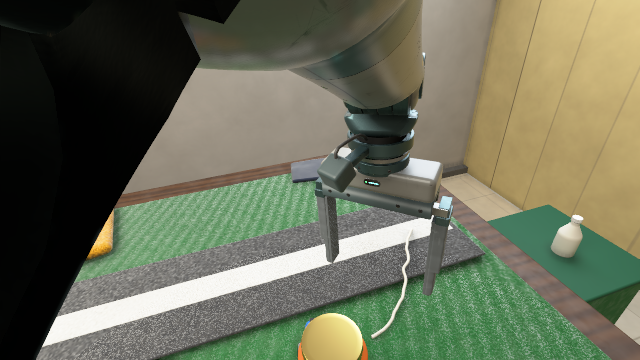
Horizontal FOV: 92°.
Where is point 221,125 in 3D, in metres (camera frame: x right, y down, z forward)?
(-0.643, -0.356, 2.016)

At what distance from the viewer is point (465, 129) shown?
2.644 m

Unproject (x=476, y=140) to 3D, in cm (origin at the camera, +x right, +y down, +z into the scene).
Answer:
(132.6, -33.5, 261.4)

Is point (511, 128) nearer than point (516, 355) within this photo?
No

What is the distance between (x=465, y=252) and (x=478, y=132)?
1.986m

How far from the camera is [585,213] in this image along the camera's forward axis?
187.3 centimetres

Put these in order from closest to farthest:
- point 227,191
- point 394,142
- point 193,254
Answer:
point 394,142 < point 193,254 < point 227,191

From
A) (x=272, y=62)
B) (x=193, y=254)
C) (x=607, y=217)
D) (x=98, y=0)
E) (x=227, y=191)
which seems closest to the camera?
(x=98, y=0)

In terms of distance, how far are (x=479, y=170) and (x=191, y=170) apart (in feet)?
7.587

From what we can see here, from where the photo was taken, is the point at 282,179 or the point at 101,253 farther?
the point at 282,179

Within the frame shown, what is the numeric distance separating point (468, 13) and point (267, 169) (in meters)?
1.820

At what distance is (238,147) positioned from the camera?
2.123 meters

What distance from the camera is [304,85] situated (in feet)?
6.722

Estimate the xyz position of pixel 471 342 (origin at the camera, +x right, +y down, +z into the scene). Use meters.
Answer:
(0.345, 0.370, 0.703)

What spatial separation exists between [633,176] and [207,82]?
2.392 m

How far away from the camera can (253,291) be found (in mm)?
841

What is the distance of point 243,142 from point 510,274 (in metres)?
1.722

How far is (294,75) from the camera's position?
199.8cm

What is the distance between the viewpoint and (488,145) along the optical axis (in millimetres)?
2499

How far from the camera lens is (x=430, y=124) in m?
2.509

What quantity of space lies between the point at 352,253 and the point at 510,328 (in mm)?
426

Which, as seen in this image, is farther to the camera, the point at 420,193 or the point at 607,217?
the point at 607,217

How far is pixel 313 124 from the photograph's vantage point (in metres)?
2.205
